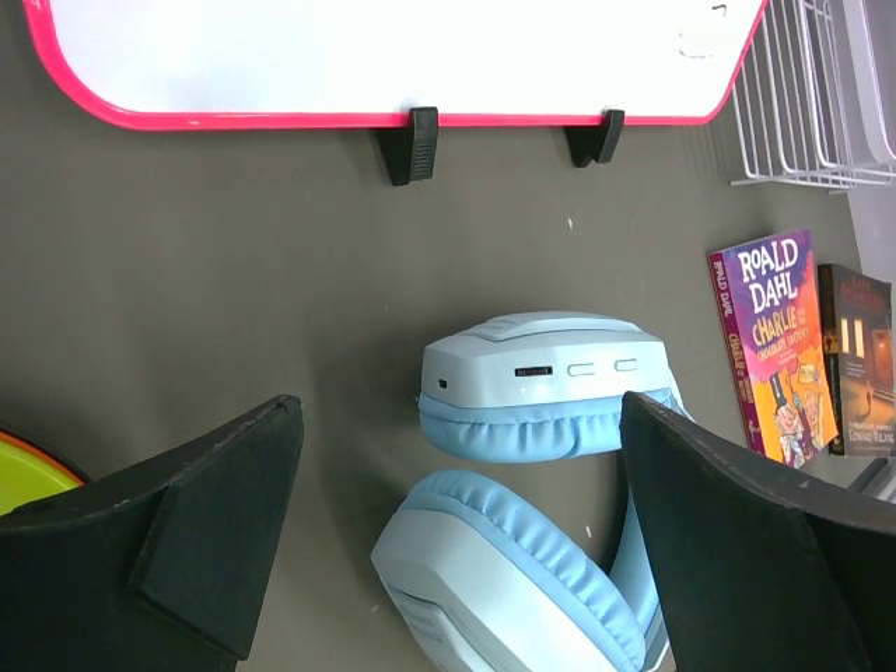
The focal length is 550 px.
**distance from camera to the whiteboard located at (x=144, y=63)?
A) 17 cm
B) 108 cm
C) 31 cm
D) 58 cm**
A

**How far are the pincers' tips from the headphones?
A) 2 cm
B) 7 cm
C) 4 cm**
B

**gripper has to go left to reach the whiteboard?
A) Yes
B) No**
A

